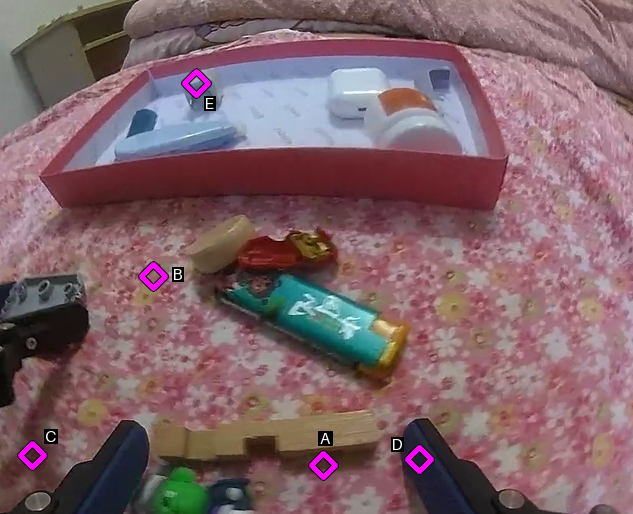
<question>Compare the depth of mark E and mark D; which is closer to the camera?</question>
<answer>That would be mark D.</answer>
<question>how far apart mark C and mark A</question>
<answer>Roughly 0.130 metres.</answer>
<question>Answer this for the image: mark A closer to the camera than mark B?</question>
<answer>Yes</answer>
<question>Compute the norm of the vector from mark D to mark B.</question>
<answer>About 0.142 metres apart.</answer>
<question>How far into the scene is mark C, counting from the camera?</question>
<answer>It's roughly 0.111 metres from the lens.</answer>
